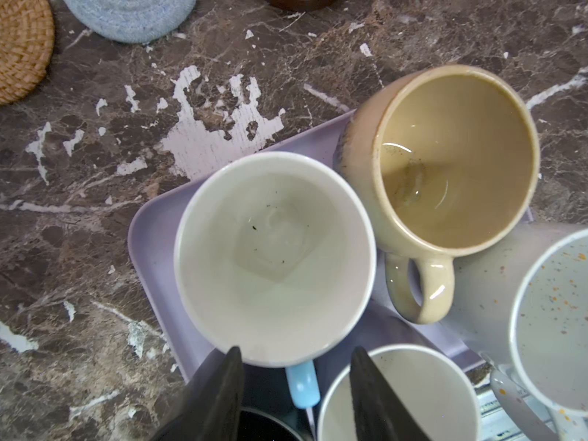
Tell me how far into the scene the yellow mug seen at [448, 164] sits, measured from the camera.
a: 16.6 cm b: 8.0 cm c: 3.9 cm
a
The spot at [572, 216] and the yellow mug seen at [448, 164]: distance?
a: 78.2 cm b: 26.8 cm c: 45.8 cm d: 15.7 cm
d
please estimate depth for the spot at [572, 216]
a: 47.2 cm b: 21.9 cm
b
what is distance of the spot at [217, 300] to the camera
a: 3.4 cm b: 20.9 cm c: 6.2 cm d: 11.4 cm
d
